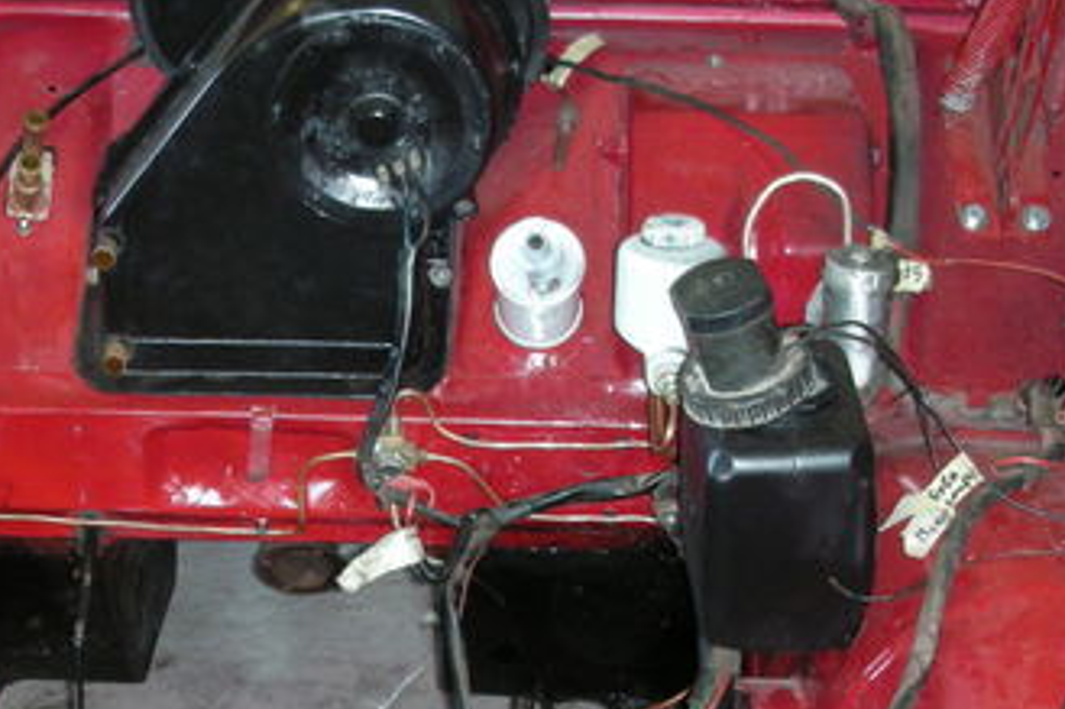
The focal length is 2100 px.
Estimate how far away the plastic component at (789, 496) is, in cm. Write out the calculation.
Opposite edges: (801, 341), (801, 655)
Physical size ~ 20.7 cm
Apparent size = 655 - 341 = 314 px
Distance = focal length * physical size / apparent size = 2100 * 20.7 / 314 = 138.4 cm
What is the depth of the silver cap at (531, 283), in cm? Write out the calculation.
Opposite edges: (537, 215), (537, 351)
Physical size ~ 9.7 cm
Apparent size = 351 - 215 = 136 px
Distance = focal length * physical size / apparent size = 2100 * 9.7 / 136 = 149.8 cm
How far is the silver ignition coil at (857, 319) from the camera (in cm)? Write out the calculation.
Opposite edges: (887, 247), (863, 395)
Physical size ~ 12.2 cm
Apparent size = sqrt((887 - 863)**2 + (395 - 247)**2) = 150 px
Distance = focal length * physical size / apparent size = 2100 * 12.2 / 150 = 170.8 cm
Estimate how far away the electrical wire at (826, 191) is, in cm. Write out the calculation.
Opposite edges: (739, 226), (856, 226)
Physical size ~ 8.4 cm
Apparent size = 856 - 739 = 117 px
Distance = focal length * physical size / apparent size = 2100 * 8.4 / 117 = 150.8 cm
